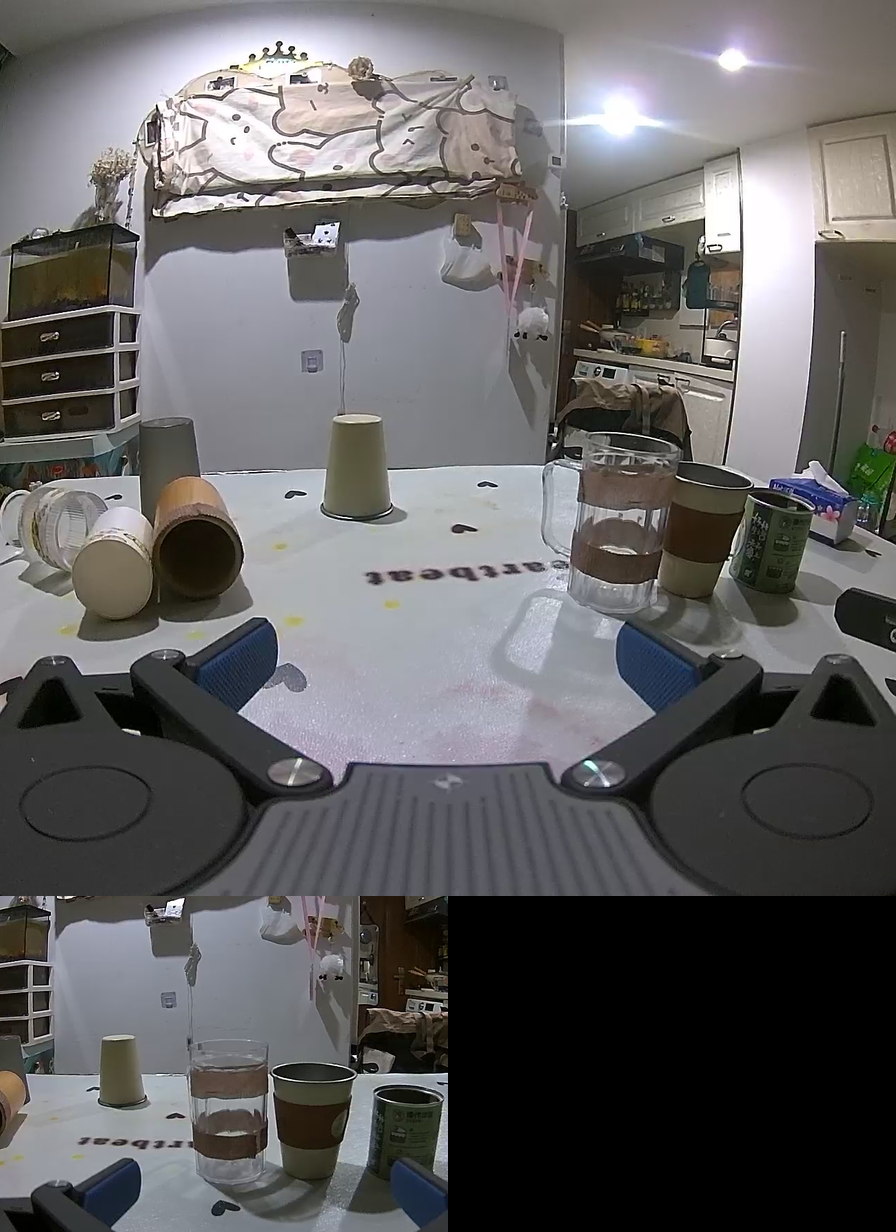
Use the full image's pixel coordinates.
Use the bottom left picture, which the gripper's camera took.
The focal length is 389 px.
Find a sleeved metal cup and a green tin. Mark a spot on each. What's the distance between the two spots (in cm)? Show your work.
Sleeved metal cup: pixel (313, 1121), depth ≈ 34.4 cm
Green tin: pixel (407, 1131), depth ≈ 34.0 cm
Gap in the image plane ≈ 8.9 cm
Depth gap = 34.4 − 34.0 = 0.4 cm
Straight-line distance = √(gap in the image plane² + depth gap²) = √(8.9² + 0.4²) = 8.9 cm
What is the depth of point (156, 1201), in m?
0.32
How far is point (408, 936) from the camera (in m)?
3.29
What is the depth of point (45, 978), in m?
1.20
